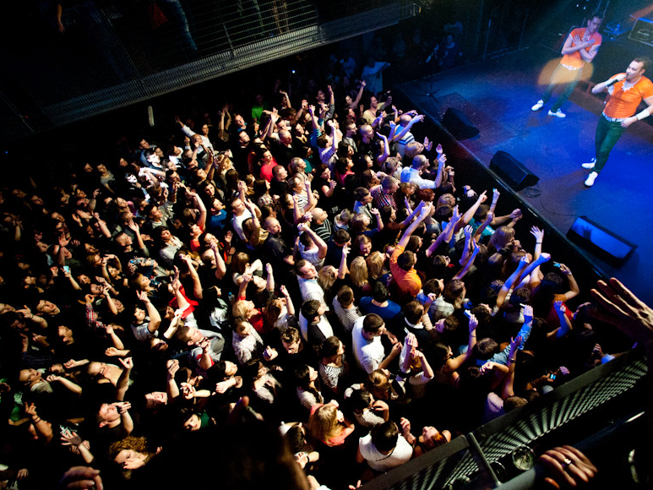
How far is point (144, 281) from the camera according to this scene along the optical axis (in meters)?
3.29

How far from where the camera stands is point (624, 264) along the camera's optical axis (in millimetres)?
4648

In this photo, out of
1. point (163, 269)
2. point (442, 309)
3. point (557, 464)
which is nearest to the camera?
point (557, 464)

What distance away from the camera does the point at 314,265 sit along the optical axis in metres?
3.75

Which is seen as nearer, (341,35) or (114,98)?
(114,98)

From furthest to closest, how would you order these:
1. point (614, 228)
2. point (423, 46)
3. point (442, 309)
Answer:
point (423, 46) > point (614, 228) > point (442, 309)

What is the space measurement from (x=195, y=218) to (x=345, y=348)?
8.03ft

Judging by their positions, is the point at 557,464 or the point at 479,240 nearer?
the point at 557,464

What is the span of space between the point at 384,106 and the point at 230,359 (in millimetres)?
6248

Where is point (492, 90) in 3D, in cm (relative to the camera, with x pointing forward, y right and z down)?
(874, 436, -407)

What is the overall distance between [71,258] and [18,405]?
5.93ft

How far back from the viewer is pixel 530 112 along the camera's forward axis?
7.75 meters

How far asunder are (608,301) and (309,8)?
22.6 ft

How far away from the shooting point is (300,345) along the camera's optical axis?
310 cm

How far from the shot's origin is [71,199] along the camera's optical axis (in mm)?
4872

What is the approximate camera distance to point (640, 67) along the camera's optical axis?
184 inches

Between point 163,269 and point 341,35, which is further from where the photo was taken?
point 341,35

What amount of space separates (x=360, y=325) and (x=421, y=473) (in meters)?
1.49

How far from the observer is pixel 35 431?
250 centimetres

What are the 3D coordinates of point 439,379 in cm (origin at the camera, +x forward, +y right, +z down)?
(296, 101, 121)

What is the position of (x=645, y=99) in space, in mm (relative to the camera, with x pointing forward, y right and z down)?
(4952, 4745, -2166)

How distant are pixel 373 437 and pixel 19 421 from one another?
3016mm

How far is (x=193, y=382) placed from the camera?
109 inches
